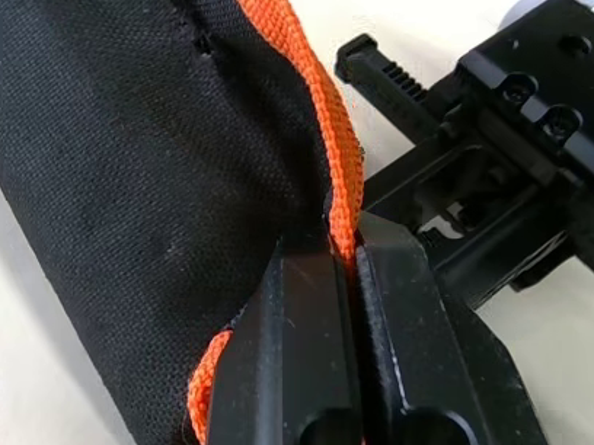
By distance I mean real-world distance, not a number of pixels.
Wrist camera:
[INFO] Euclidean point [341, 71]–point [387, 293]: 8.6 cm
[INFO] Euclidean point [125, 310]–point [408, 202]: 6.2 cm
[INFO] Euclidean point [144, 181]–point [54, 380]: 4.6 cm
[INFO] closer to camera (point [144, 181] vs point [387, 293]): point [387, 293]
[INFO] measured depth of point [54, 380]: 11.6 cm
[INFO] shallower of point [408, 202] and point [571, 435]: point [408, 202]
